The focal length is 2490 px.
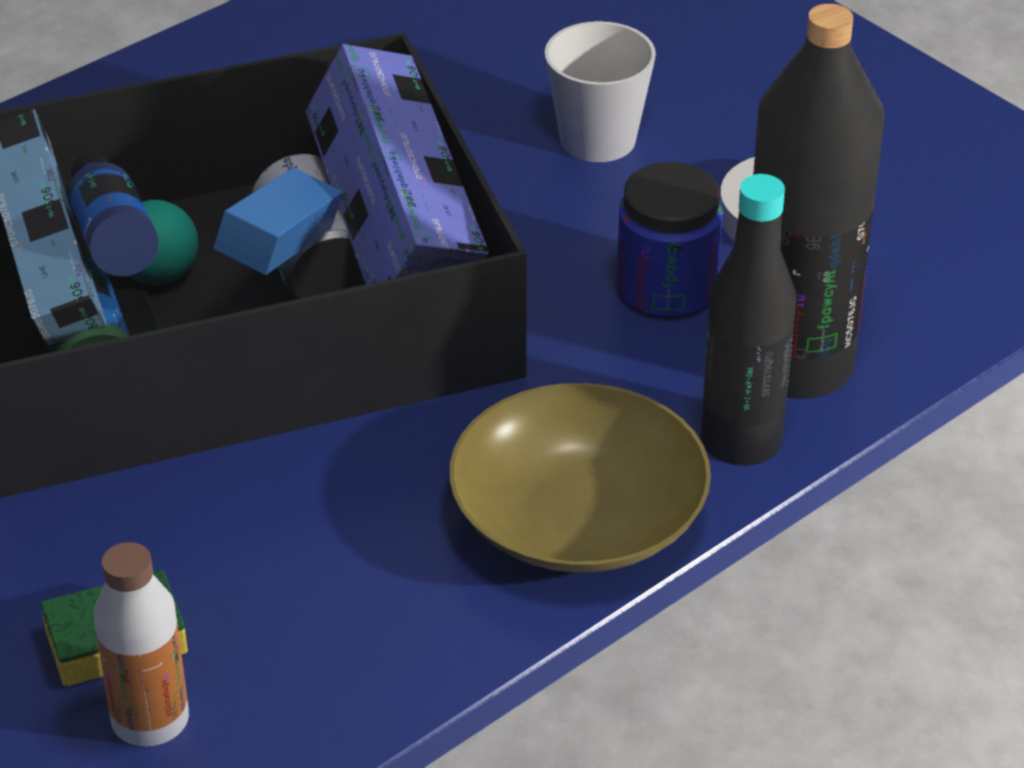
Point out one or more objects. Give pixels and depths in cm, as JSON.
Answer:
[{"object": "cup", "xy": [599, 87], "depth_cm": 201.7}, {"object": "bottle", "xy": [823, 193], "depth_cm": 173.6}]

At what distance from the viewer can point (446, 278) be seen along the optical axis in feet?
5.884

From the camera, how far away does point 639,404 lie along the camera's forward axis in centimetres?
180.6

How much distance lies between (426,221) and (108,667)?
1.426 feet

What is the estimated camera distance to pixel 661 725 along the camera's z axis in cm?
260.7

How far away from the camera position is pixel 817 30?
168.4 centimetres

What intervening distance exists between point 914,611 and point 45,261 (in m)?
1.255

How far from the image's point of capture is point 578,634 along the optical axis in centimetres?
169.0

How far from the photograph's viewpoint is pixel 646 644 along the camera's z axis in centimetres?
269.1

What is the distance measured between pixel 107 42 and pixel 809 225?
6.516 feet

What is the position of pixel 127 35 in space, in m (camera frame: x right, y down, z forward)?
(-0.548, -0.497, 3.555)

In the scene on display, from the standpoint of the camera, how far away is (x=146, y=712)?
1.596 m

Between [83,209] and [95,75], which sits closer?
[83,209]

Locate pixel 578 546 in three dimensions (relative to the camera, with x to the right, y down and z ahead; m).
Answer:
(0.047, 0.114, 1.746)

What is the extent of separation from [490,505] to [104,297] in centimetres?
33.4

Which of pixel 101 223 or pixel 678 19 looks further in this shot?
pixel 678 19

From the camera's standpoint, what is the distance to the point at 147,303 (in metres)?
1.931

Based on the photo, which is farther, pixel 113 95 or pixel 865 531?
pixel 865 531
